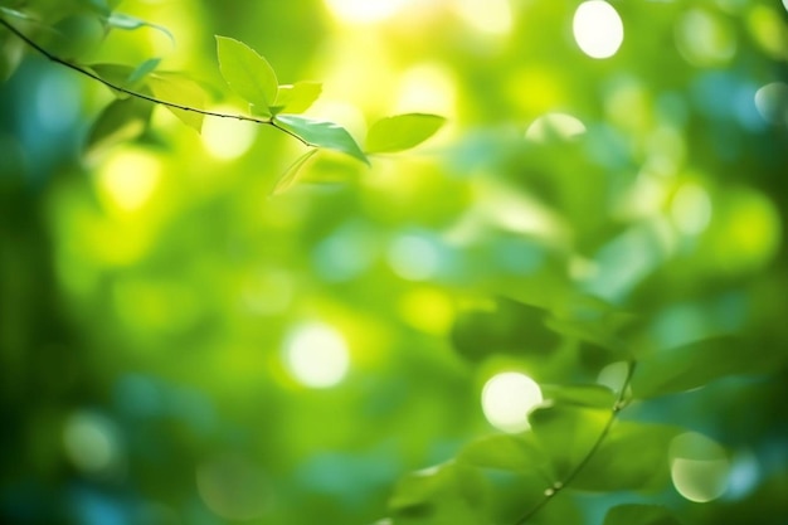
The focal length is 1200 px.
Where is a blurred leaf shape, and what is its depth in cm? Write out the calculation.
Position in the image: (696, 365)
Endpoints: (632, 379), (773, 353)
Span in pixels = √((773 - 632)² + (379 - 353)²) = 143 px
Actual span ≈ 6.0 cm
Distance = focal length × actual span / span in pixels = 1200 × 6.0 / 143 = 50.3 cm
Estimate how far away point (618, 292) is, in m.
0.632
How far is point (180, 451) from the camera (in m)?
0.643
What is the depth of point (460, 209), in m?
0.660
